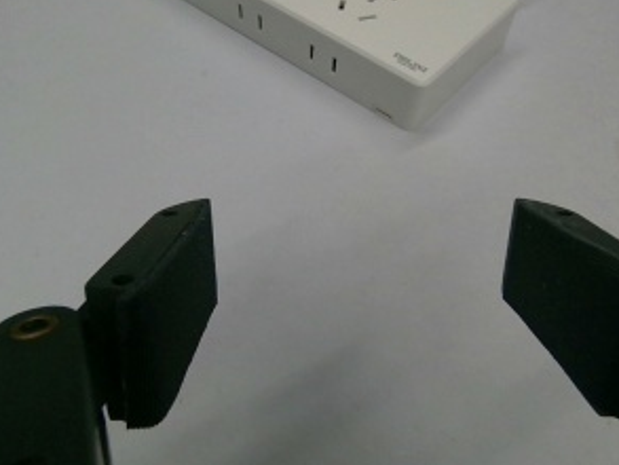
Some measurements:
**Question:** is the camera less than 0.35 m away from the power strip at (x=347, y=36)
Yes or no?
**Answer:** Yes

**Question:** is the camera less than 0.084 m away from pixel (x=596, y=455)
Yes or no?
**Answer:** No

**Question:** is the camera less than 0.2 m away from pixel (x=370, y=284)
Yes or no?
**Answer:** Yes

